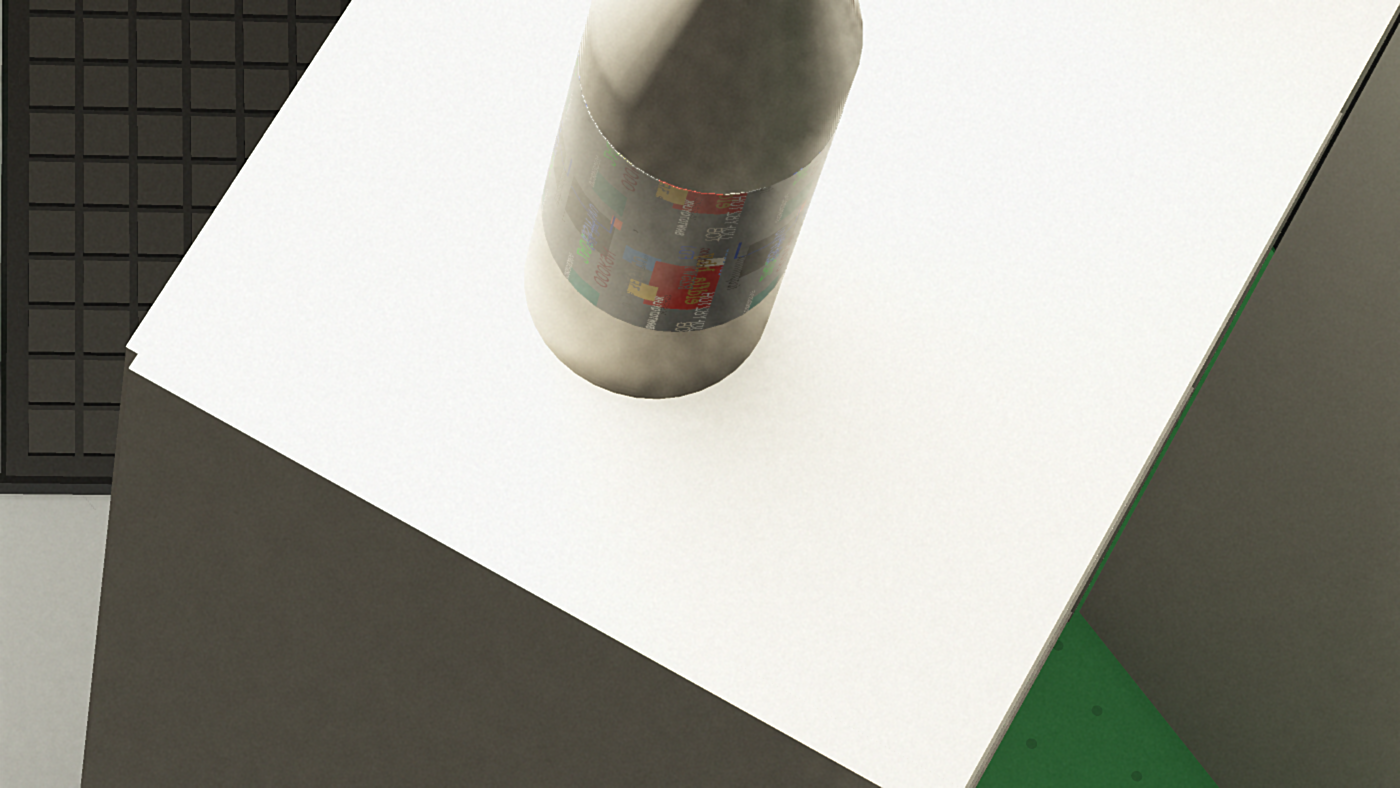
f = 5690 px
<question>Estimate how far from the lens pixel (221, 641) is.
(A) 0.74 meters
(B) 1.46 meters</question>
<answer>B</answer>
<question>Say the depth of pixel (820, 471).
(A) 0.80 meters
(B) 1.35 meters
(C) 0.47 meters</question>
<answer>B</answer>
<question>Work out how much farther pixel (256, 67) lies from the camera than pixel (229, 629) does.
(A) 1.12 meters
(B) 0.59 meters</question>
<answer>B</answer>
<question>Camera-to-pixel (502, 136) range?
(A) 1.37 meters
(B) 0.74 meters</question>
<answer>A</answer>
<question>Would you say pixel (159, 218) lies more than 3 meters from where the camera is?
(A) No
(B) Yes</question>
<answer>A</answer>
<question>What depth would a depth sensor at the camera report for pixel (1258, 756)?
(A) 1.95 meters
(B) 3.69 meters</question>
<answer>A</answer>
